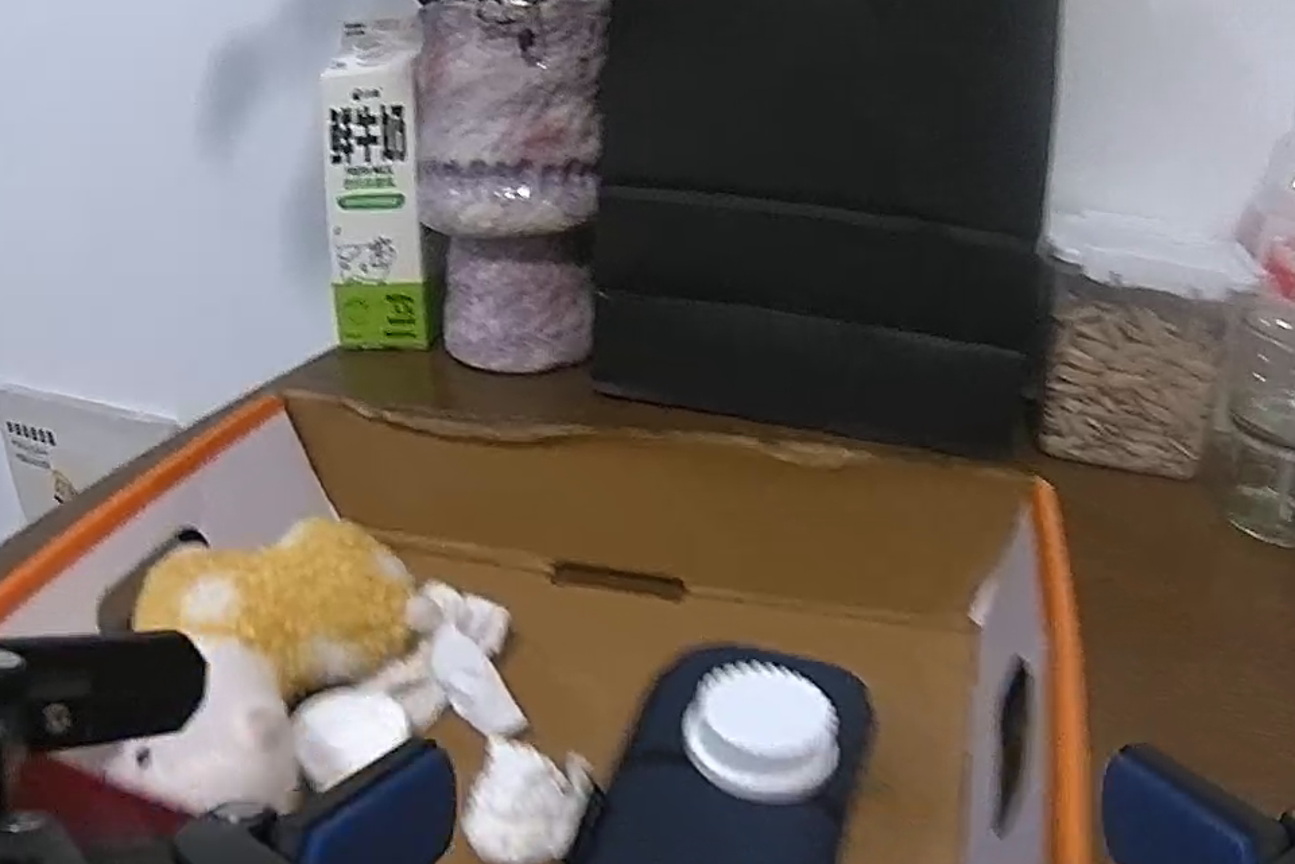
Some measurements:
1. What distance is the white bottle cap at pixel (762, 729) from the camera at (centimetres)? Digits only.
26.9
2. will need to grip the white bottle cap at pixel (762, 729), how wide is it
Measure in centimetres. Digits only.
4.3
